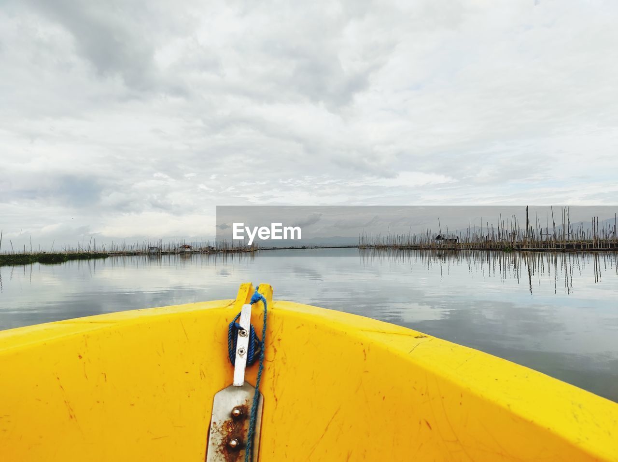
Of the spot at pixel (385, 362) and the blue rope at (235, 338), the one with the larger depth is the blue rope at (235, 338).
Between the white metal strip at (242, 346) and the blue rope at (235, 338), the distance is 2.2 centimetres.
As far as I can tell, the spot at pixel (119, 376) is 67.7 centimetres from the camera.
The estimated depth of the white metal strip from the camera is 69.4 centimetres.
The distance between the lens and the spot at pixel (180, 346) is 71.8 centimetres.
The spot at pixel (230, 391) lies at roughly 71.0 centimetres from the camera.
